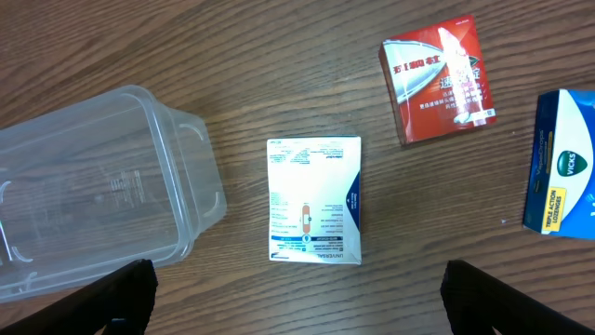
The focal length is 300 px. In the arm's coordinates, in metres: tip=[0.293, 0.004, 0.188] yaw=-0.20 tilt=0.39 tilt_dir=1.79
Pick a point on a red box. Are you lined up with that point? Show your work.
Red box: pixel (430, 56)
Where the gripper would land: (328, 194)
Offset right in the image ~ 0.080 m
Offset up in the image ~ 0.113 m
Image right, in the arm's axes = (cos(yaw), sin(yaw)) = (cos(-0.20), sin(-0.20)) = (0.980, -0.199)
Image up, in the arm's axes = (-sin(yaw), cos(yaw)) = (0.199, 0.980)
Move = offset right * image right + offset up * image up = 0.080 * (0.980, -0.199) + 0.113 * (0.199, 0.980) = (0.101, 0.095) m
Target = tip + move = (0.293, 0.004) + (0.101, 0.095) = (0.394, 0.099) m
Length of the move = sqrt(0.101**2 + 0.095**2) = 0.139 m
Lined up (within 0.02 m)? 0.139 >= 0.02, so no
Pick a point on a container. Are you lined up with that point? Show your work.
Container: pixel (112, 198)
Where the gripper would land: (328, 194)
Offset right in the image ~ -0.243 m
Offset up in the image ~ -0.021 m
Image right, in the arm's axes = (cos(yaw), sin(yaw)) = (cos(-0.20), sin(-0.20)) = (0.980, -0.199)
Image up, in the arm's axes = (-sin(yaw), cos(yaw)) = (0.199, 0.980)
Move = offset right * image right + offset up * image up = -0.243 * (0.980, -0.199) + (-0.021) * (0.199, 0.980) = (-0.242, 0.028) m
Target = tip + move = (0.293, 0.004) + (-0.242, 0.028) = (0.051, 0.032) m
Length of the move = sqrt((-0.242)**2 + 0.028**2) = 0.244 m
Lined up (within 0.02 m)? 0.244 >= 0.02, so no
